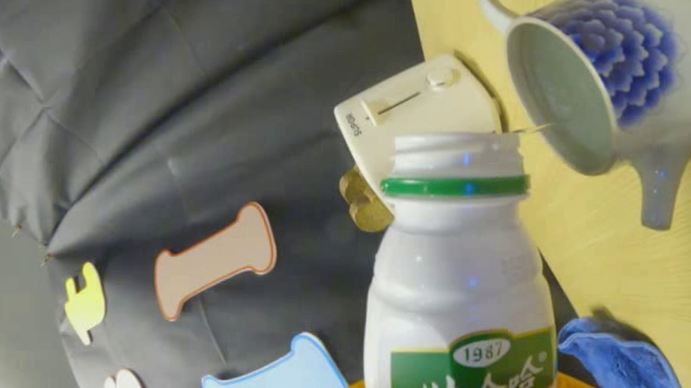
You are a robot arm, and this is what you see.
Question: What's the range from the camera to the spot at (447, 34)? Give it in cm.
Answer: 39.8 cm.

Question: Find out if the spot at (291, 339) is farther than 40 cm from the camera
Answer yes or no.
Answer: Yes.

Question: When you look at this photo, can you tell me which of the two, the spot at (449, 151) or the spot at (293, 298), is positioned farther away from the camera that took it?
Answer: The spot at (293, 298).

